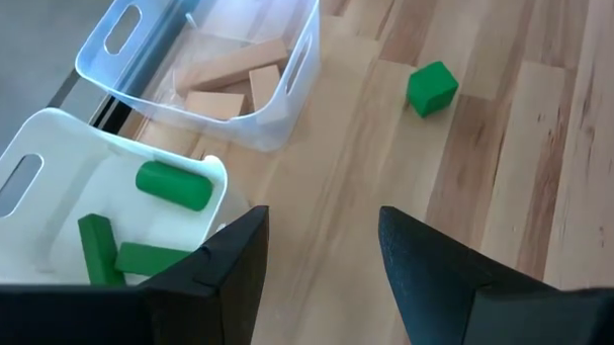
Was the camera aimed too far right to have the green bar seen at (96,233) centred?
yes

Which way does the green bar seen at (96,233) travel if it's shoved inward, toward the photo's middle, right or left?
right

